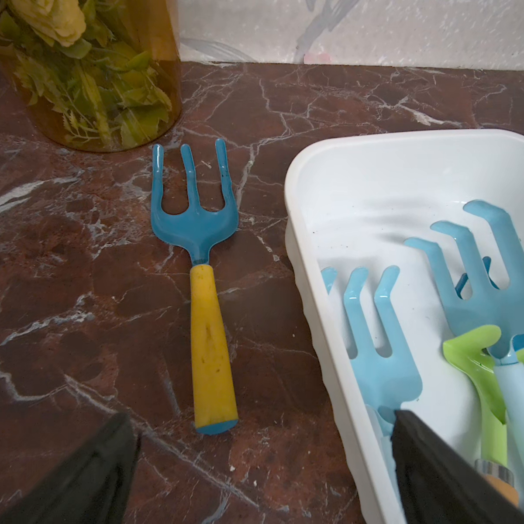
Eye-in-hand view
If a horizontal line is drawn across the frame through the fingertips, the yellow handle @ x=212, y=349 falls above it.
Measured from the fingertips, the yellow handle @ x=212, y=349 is 9 centimetres away.
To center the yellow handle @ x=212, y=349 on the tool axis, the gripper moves 3 centimetres to the left and 4 centimetres down.
